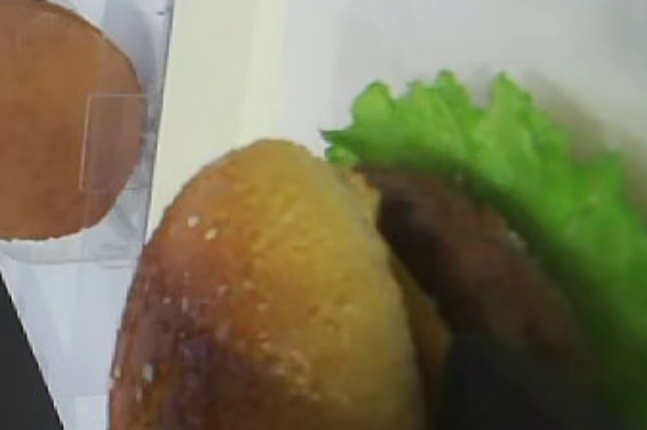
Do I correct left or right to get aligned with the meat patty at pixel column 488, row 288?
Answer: Right.
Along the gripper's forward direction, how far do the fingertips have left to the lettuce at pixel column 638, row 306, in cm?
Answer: 0.9 cm.
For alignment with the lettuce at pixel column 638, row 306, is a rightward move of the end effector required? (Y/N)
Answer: Y.
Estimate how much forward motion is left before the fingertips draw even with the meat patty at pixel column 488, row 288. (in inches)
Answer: 0.6 in.
